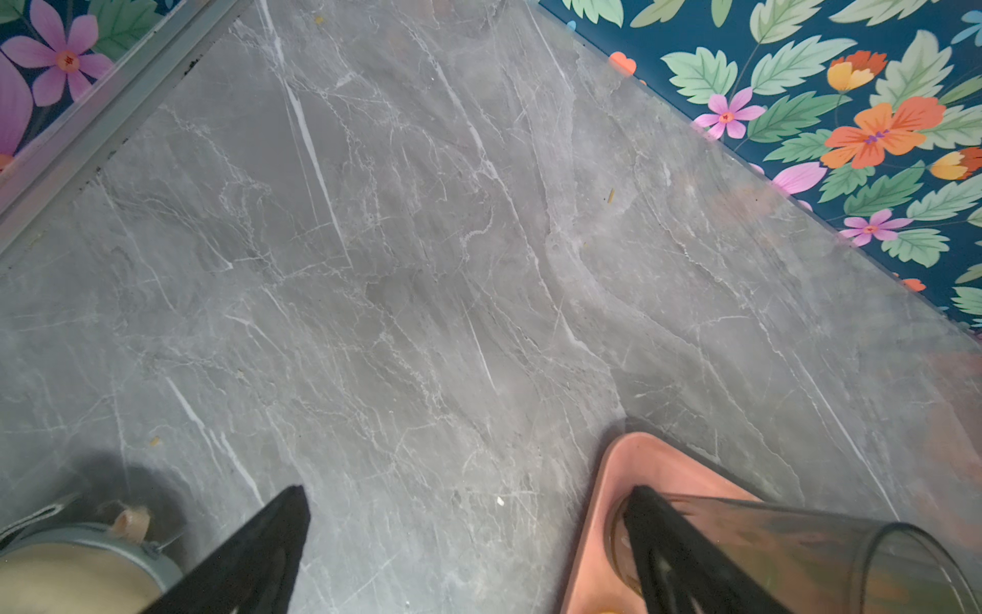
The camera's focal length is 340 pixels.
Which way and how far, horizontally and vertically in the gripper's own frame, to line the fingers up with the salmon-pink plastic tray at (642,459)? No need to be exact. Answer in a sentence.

Go 5 inches right and 5 inches down.

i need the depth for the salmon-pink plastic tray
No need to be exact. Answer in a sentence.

The salmon-pink plastic tray sits about 10 inches away.

